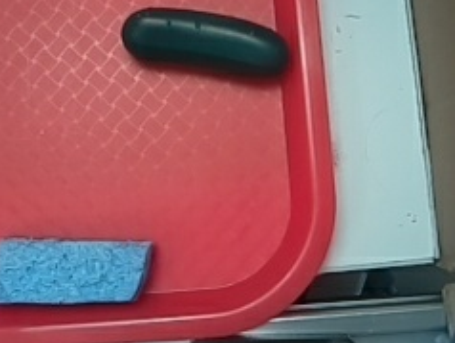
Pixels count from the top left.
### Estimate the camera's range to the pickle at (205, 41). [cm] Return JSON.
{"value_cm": 27.4}

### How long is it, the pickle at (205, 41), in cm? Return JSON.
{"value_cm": 7.3}

